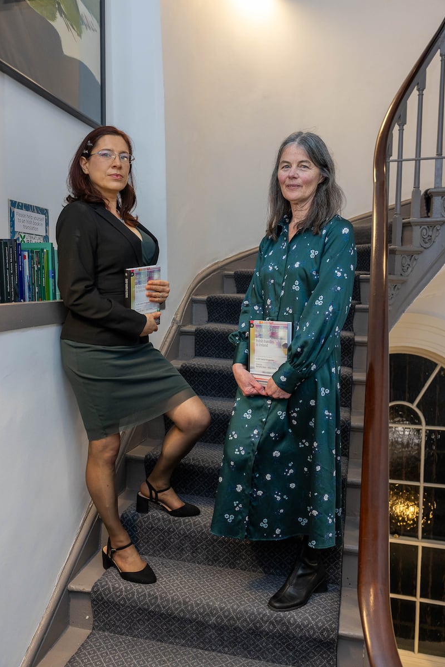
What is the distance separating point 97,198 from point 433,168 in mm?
3234

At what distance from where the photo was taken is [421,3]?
13.3ft

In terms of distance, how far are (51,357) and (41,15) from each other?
53.8 inches

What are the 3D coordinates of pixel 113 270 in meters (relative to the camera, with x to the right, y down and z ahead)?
(-0.38, -0.22, 1.83)

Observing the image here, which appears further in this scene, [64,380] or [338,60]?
[338,60]

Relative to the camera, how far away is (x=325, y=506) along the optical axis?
1609 millimetres

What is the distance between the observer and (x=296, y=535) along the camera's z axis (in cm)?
171

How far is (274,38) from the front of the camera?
4085 mm

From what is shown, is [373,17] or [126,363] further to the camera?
[373,17]

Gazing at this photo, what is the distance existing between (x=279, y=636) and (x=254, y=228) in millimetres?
2949

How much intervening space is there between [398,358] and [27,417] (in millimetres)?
3965

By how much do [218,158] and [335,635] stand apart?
3.16 metres

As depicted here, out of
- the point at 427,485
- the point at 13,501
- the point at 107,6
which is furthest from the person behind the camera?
the point at 427,485

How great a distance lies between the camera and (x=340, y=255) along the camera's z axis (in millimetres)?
1635

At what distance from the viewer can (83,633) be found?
1.88 m

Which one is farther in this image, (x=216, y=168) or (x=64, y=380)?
(x=216, y=168)

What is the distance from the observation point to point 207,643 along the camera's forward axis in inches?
70.3

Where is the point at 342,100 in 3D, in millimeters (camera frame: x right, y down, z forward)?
(959, -1853, 4190)

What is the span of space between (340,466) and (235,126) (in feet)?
9.91

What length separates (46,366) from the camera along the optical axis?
178 cm

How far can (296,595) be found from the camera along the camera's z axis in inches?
68.5

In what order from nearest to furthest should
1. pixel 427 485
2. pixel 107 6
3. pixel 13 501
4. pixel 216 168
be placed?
pixel 13 501 < pixel 107 6 < pixel 216 168 < pixel 427 485

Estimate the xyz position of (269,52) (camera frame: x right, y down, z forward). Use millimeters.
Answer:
(360, -2174, 4065)
